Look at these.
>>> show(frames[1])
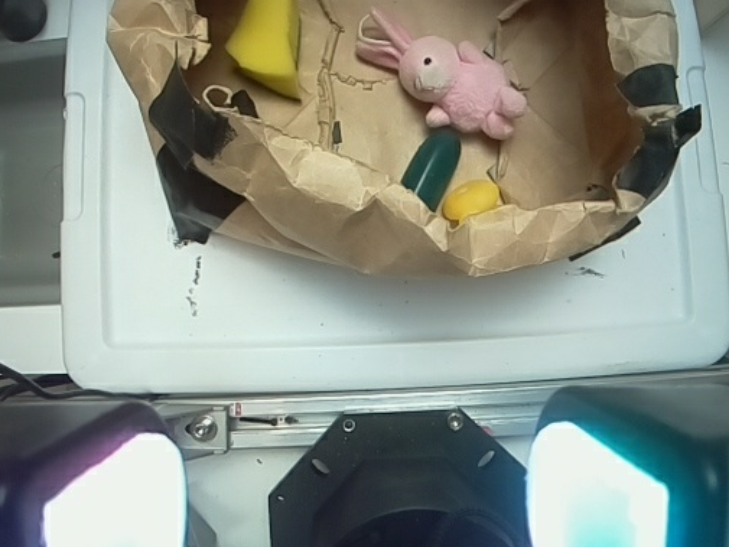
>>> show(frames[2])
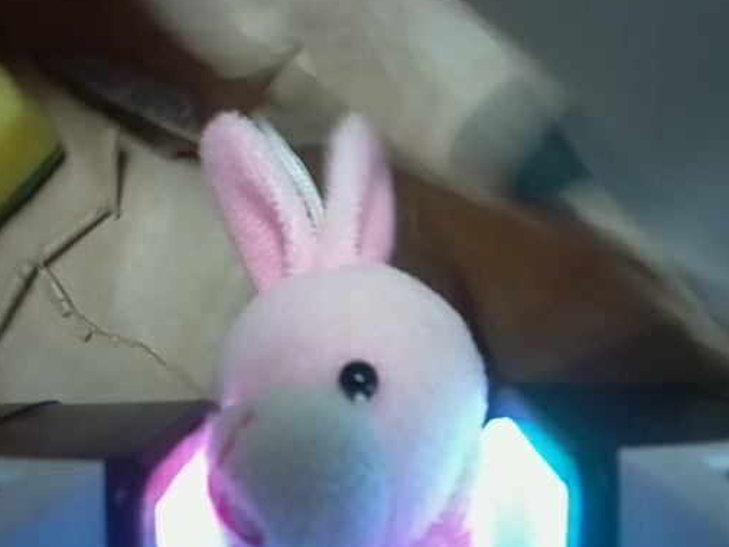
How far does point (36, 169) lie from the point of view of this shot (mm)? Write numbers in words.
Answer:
one hundred fifty millimetres
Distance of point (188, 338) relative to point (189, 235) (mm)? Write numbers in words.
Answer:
thirty-five millimetres
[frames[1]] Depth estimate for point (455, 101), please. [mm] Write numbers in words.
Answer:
two hundred eighty-five millimetres
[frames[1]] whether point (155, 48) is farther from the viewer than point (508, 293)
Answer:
no
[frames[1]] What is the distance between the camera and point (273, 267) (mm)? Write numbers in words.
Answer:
three hundred eleven millimetres
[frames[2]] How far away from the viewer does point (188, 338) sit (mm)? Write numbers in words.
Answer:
one hundred fifty-six millimetres
